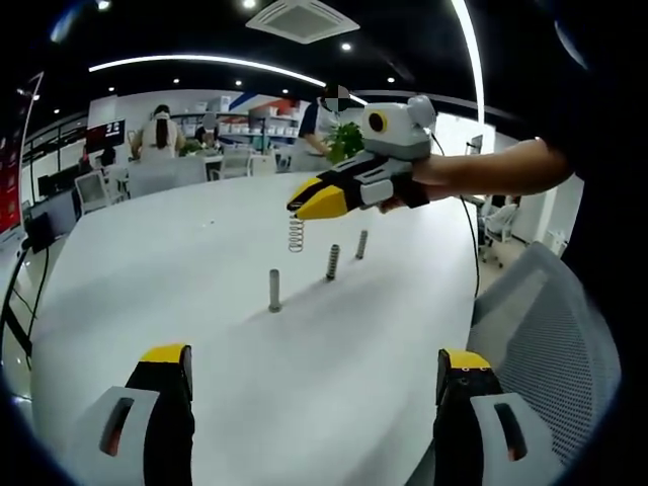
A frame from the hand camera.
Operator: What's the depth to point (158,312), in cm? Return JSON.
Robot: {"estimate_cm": 21.7}
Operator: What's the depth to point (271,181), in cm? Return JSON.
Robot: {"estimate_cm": 105.0}
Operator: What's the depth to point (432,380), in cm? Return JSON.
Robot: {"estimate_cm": 18.2}
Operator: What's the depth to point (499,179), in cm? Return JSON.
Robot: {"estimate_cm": 20.9}
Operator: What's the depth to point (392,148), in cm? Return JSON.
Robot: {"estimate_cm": 20.8}
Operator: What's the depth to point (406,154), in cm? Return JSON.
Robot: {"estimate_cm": 19.9}
